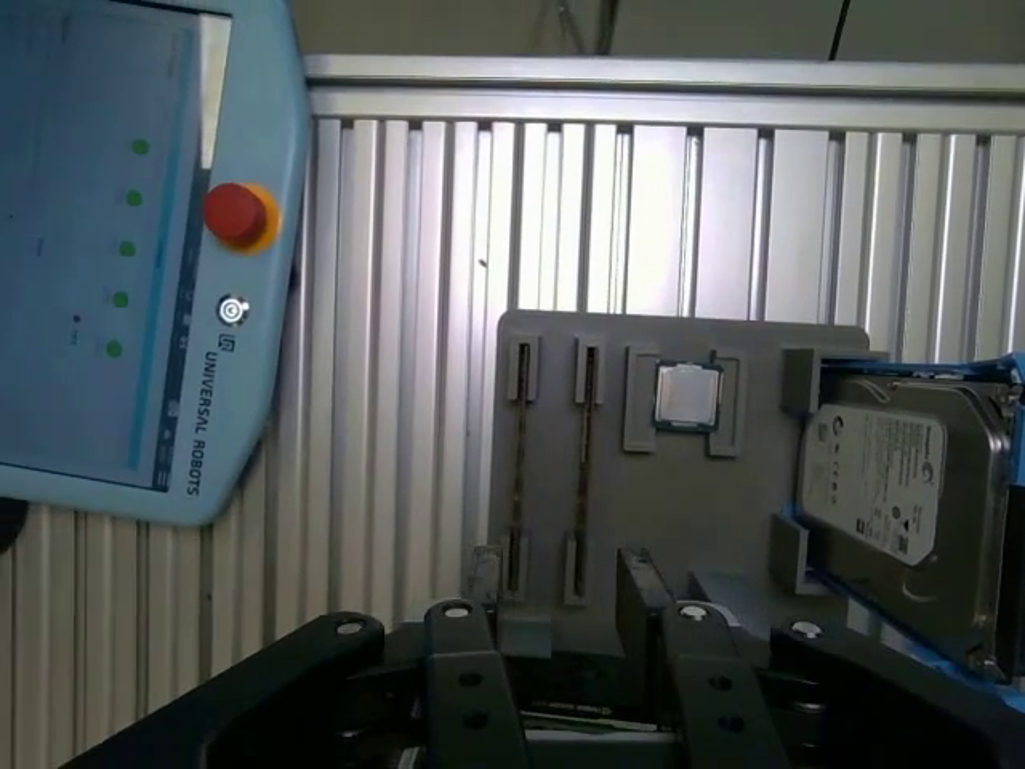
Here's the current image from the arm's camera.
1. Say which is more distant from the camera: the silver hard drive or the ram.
The ram
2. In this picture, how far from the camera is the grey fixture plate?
353 mm
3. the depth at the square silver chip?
341 mm
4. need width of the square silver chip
36 mm
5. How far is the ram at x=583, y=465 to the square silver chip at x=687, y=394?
68 mm
